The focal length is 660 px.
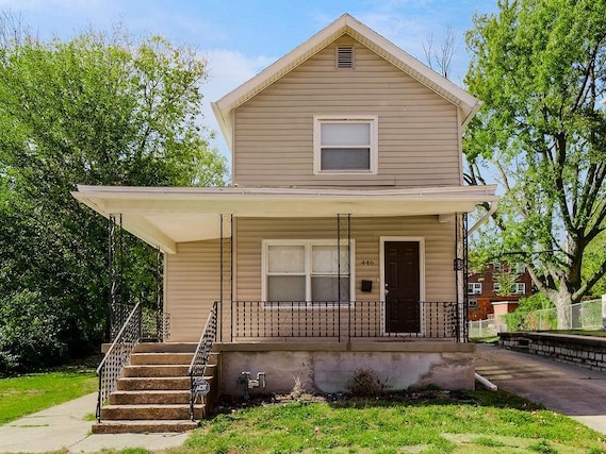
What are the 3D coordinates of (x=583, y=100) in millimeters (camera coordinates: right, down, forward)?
(11233, -5082, 26608)

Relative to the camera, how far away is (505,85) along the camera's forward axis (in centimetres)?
2739

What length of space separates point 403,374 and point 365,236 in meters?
2.97

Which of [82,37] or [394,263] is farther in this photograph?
[82,37]

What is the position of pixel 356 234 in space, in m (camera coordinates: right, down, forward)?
(1.06, 0.15, 13.19)

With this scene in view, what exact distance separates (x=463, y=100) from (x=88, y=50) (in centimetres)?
1599

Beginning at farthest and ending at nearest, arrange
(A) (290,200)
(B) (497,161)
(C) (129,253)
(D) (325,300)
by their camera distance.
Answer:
(B) (497,161) → (C) (129,253) → (D) (325,300) → (A) (290,200)

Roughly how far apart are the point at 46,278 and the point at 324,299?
1168 cm

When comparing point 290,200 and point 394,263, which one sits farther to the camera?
point 394,263

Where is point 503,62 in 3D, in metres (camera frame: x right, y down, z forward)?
(8.38, -6.91, 27.77)

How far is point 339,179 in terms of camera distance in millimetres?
13581

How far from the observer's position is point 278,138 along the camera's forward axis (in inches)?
539

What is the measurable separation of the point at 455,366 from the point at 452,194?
9.83 feet

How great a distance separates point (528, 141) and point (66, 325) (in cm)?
1909

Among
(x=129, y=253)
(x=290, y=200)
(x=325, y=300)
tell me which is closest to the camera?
(x=290, y=200)

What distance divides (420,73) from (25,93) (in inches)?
556

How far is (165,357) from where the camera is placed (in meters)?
11.1

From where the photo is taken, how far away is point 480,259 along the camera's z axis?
2852cm

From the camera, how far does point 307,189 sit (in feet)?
36.6

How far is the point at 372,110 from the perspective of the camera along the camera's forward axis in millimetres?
13764

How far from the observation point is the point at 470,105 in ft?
44.2

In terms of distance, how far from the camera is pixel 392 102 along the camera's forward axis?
13789 mm

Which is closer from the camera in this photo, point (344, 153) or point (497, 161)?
point (344, 153)
